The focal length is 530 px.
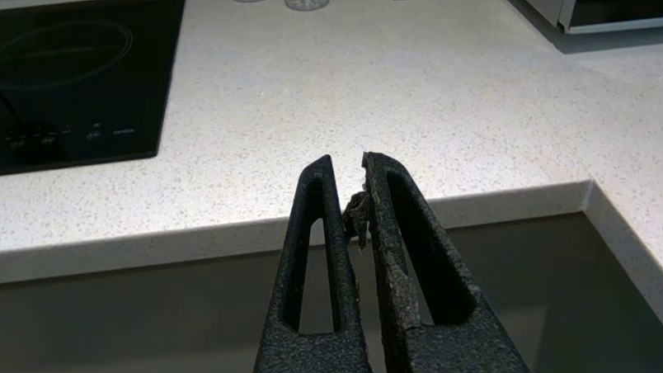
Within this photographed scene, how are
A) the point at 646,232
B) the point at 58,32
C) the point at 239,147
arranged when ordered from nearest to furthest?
1. the point at 646,232
2. the point at 239,147
3. the point at 58,32

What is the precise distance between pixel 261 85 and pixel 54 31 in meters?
0.345

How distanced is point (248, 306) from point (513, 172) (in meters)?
0.288

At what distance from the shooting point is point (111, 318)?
1.704ft

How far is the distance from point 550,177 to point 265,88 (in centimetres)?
31.3

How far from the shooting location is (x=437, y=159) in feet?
1.616

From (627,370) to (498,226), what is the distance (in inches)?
12.96

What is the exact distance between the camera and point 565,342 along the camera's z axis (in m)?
0.646

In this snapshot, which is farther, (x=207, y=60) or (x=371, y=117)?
(x=207, y=60)

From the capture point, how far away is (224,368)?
60.1cm

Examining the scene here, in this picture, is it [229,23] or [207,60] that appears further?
[229,23]

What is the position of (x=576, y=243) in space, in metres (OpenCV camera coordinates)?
(0.237, 0.056, 0.521)

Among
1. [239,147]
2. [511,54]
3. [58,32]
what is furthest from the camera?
[58,32]

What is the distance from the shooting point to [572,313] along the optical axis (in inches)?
23.61

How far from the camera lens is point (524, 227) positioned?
49.9 cm

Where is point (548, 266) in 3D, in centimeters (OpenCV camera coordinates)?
(22.1, 8.2, 54.6)

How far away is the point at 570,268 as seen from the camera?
548 millimetres

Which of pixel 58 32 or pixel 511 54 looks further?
pixel 58 32

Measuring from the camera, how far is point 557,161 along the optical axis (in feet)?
1.595

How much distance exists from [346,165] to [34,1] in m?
0.645

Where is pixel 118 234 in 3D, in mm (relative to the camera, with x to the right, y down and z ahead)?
(-178, 40, 437)

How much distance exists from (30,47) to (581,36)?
28.04 inches

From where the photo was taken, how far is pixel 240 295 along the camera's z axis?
0.523 m
